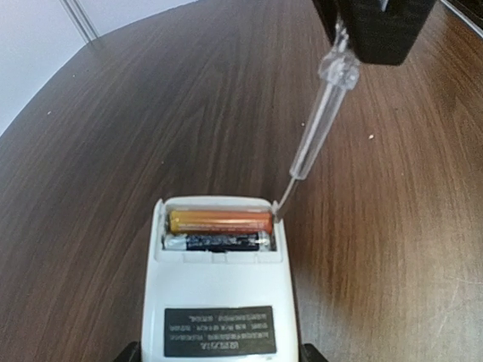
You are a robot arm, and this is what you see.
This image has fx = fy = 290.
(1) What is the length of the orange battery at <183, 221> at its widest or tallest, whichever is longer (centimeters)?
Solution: I'd put the orange battery at <183, 221> at 4.2 cm.
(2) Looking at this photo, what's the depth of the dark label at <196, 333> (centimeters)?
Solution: It's 8.7 cm away.
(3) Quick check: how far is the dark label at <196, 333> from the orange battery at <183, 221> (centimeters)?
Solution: I'd say 4.7 cm.
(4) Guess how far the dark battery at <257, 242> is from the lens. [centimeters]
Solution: About 11.2 cm from the camera.
